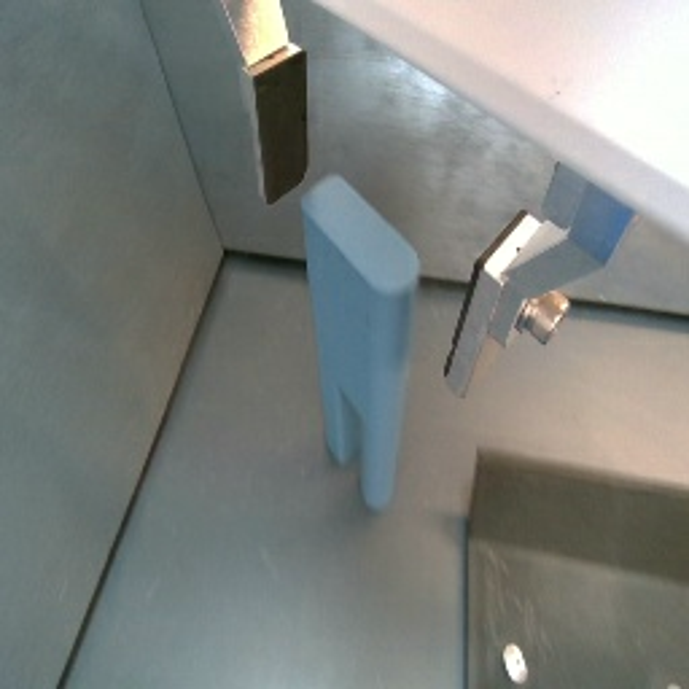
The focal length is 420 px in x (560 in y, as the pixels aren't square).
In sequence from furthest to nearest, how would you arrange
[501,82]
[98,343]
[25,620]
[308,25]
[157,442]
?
[308,25], [157,442], [98,343], [25,620], [501,82]

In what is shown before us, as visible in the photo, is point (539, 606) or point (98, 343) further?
point (98, 343)

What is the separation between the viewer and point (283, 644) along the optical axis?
227mm

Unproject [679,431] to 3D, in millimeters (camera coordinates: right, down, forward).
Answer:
(224, 41, 272)

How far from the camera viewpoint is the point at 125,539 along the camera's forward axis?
0.843 feet

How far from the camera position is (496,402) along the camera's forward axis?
0.29 m

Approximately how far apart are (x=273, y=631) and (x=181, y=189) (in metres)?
0.25

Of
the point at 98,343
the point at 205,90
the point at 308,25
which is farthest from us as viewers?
the point at 205,90

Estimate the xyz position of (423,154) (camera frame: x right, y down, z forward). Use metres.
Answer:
(0.066, -0.109, 0.317)

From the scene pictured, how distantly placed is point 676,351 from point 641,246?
0.06m

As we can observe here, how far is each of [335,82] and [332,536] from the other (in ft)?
0.81

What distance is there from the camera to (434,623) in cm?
22.9

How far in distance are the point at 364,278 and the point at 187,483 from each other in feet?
0.61

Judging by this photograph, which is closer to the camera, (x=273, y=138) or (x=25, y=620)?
(x=273, y=138)

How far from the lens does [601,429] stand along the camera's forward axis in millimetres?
276

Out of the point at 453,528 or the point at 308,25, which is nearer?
the point at 453,528

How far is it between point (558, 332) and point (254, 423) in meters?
0.23

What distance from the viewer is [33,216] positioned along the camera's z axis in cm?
25.4

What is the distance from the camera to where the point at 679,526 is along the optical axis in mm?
220

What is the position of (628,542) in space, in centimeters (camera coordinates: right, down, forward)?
(15.8, 7.9, 22.6)

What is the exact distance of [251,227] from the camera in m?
0.35

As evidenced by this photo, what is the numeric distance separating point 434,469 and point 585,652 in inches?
4.07

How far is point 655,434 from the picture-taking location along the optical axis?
27.2 centimetres
